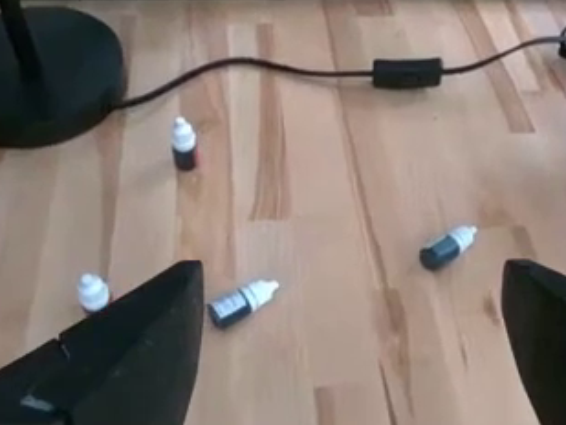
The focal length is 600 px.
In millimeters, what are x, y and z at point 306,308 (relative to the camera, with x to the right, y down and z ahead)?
(16, 64, 404)

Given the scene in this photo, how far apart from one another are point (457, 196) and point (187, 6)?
0.330 metres

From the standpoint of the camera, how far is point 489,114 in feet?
1.705

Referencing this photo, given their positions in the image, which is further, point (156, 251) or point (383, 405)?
point (156, 251)

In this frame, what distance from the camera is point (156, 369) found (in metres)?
0.080

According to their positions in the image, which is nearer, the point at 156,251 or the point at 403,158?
the point at 156,251

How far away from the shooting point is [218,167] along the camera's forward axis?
0.473m

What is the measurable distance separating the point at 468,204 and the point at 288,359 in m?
0.189

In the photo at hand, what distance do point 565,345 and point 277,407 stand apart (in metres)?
0.296

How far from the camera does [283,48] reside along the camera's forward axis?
1.843 feet

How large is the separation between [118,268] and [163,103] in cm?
16.3

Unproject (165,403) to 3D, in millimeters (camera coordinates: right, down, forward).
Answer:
(-16, 27, 85)

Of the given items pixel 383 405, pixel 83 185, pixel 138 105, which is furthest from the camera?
pixel 138 105

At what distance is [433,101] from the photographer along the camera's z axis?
0.527 metres

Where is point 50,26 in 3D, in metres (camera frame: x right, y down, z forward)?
(-0.206, -0.165, 0.530)

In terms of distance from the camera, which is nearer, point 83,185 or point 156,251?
point 156,251

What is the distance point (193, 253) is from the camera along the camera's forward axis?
0.427 m

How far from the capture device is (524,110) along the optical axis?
52.4 centimetres

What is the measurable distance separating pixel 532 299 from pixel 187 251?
34.6 cm

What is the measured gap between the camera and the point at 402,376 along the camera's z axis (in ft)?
1.240

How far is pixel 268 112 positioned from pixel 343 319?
200 mm

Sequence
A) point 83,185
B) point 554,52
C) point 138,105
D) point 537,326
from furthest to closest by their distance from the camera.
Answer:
point 554,52 > point 138,105 > point 83,185 > point 537,326

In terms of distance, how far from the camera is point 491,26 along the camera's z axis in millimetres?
596
